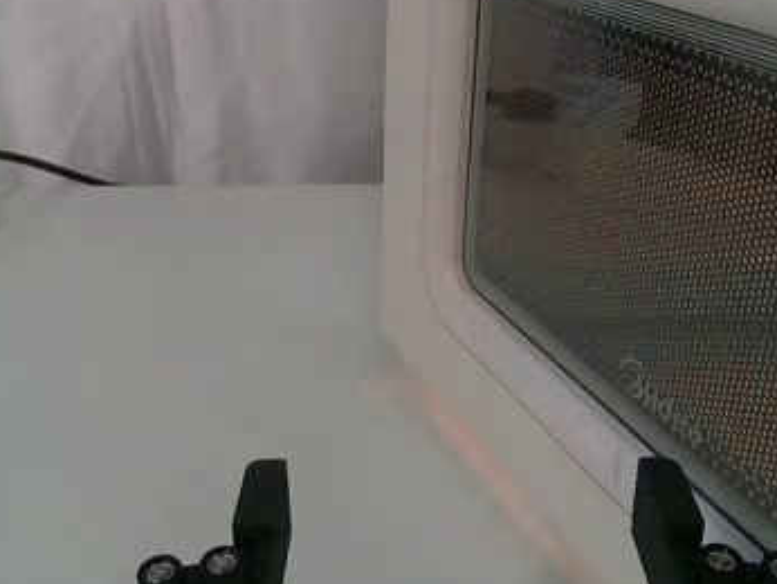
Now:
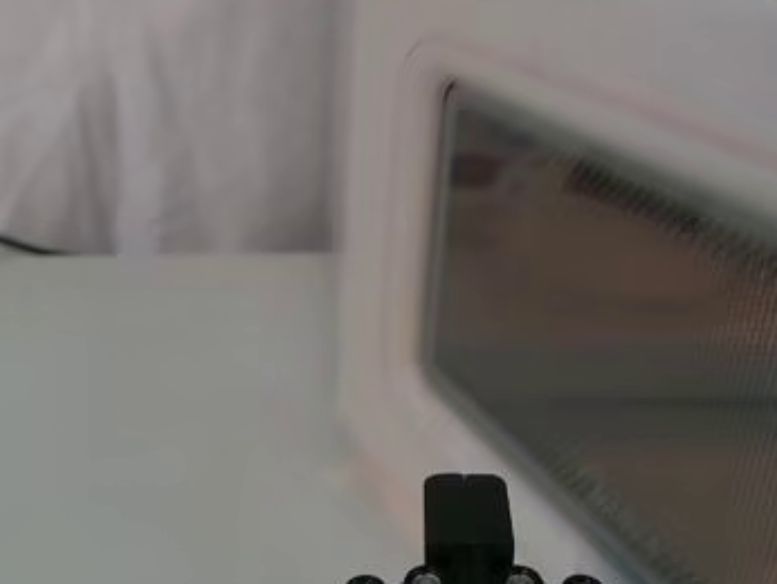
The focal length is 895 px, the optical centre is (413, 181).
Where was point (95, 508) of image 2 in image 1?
[137, 412]
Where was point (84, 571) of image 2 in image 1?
[122, 469]
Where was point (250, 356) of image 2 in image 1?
[298, 276]
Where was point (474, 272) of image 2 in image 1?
[513, 162]
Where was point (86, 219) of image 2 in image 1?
[144, 151]
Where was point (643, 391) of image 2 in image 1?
[685, 267]
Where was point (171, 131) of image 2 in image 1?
[225, 62]
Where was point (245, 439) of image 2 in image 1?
[289, 352]
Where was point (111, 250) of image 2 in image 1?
[168, 181]
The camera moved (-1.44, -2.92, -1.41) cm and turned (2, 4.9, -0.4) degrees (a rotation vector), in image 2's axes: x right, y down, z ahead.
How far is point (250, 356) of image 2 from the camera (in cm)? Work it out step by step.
In image 1: (298, 276)
Lens distortion: small
With the camera's turn undone = (298, 276) rotated by (-2, -4.9, 0.4) degrees = (218, 308)
Disparity in y = 308 − 356 = -48 px
Pixels from centre = 308 − 181 = 127 px
Depth = (focal length × move down − pixels from centre × move ahead) ÷ disparity = (895 × (-2.92) − 127 × (-1.41)) ÷ (-48) = (-2613.4 − (-179.07)) ÷ (-48) = -2434.33 ÷ (-48) = 50.7 cm
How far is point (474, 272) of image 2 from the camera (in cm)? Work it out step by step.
In image 1: (513, 162)
Lens distortion: small
With the camera's turn undone = (513, 162) rotated by (-2, -4.9, 0.4) degrees = (436, 194)
Disparity in y = 194 − 272 = -78 px
Pixels from centre = 194 − 181 = 13 px
Depth = (focal length × move down − pixels from centre × move ahead) ÷ disparity = (895 × (-2.92) − 13 × (-1.41)) ÷ (-78) = (-2613.4 − (-18.33)) ÷ (-78) = -2595.07 ÷ (-78) = 33.3 cm
